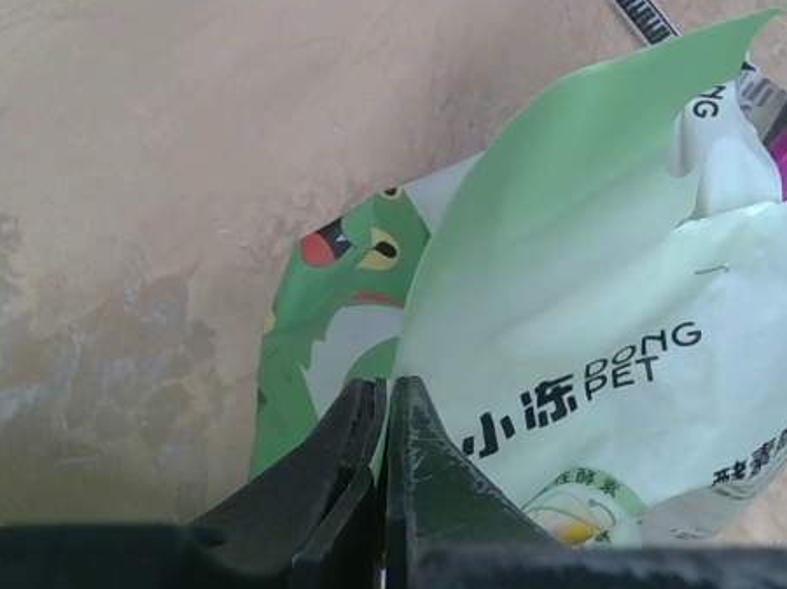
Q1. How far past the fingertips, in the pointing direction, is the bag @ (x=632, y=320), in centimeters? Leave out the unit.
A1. 2.6

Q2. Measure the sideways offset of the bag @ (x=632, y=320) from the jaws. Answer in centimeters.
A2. 5.4 to the right

